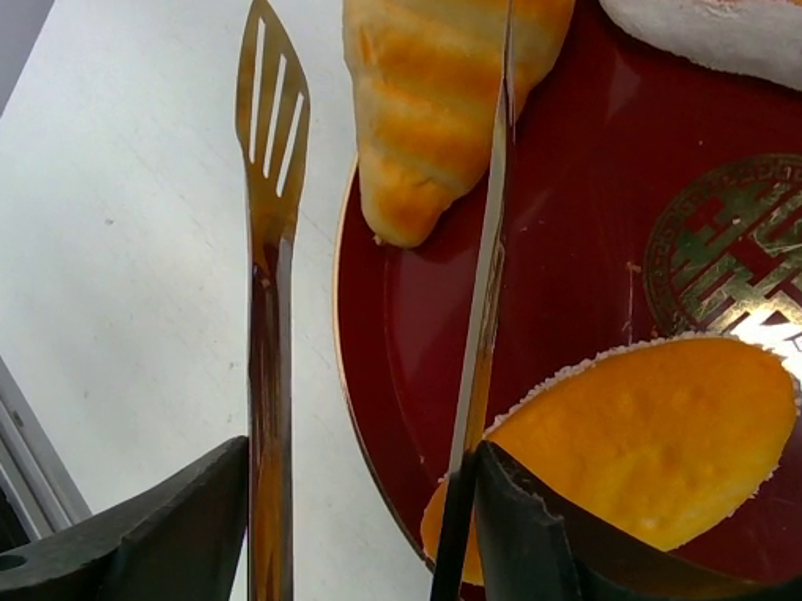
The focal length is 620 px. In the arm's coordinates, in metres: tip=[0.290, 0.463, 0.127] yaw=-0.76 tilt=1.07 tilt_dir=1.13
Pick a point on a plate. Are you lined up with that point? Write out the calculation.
Plate: pixel (687, 197)
Going straight down, the gripper lands at: (509, 454)
Error right in the picture ≈ 0.067 m
Error up in the picture ≈ 0.088 m
Picture right, in the arm's axes = (cos(yaw), sin(yaw)) = (cos(-0.76), sin(-0.76)) = (0.725, -0.689)
Picture up, in the arm's axes = (-sin(yaw), cos(yaw)) = (0.689, 0.725)
Move = error right × picture right + error up × picture up = 0.067 × (0.725, -0.689) + 0.088 × (0.689, 0.725) = (0.109, 0.018) m
Goal = tip + move = (0.290, 0.463) + (0.109, 0.018) = (0.399, 0.481) m
Length of the move = √(0.109² + 0.018²) = 0.110 m
Lined up (within 0.02 m)? 0.110 ≥ 0.02, so no
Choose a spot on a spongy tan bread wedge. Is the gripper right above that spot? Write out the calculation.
Spongy tan bread wedge: pixel (656, 434)
Going straight down, the gripper lands at: (509, 454)
Error right in the picture ≈ 0.060 m
Error up in the picture ≈ 0.006 m
Picture right, in the arm's axes = (cos(yaw), sin(yaw)) = (cos(-0.76), sin(-0.76)) = (0.725, -0.689)
Picture up, in the arm's axes = (-sin(yaw), cos(yaw)) = (0.689, 0.725)
Move = error right × picture right + error up × picture up = 0.060 × (0.725, -0.689) + 0.006 × (0.689, 0.725) = (0.048, -0.037) m
Goal = tip + move = (0.290, 0.463) + (0.048, -0.037) = (0.338, 0.426) m
Length of the move = √(0.048² + (-0.037)²) = 0.061 m
Lined up (within 0.02 m)? 0.061 ≥ 0.02, so no
